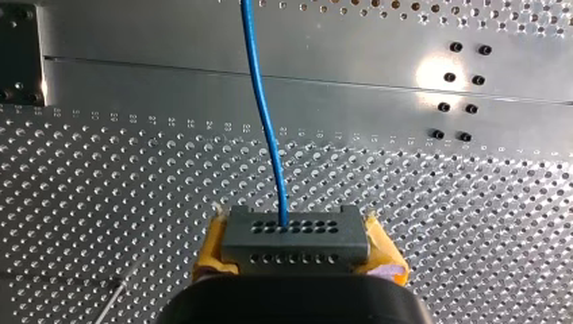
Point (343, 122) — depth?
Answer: About 43.6 centimetres.
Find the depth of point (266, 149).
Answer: About 44.5 centimetres.
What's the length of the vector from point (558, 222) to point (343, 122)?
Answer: 28.2 centimetres
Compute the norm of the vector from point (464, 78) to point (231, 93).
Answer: 24.2 centimetres
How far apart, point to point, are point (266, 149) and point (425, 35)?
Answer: Estimated: 19.9 centimetres.
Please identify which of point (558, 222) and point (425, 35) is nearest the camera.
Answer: Point (425, 35), I think.
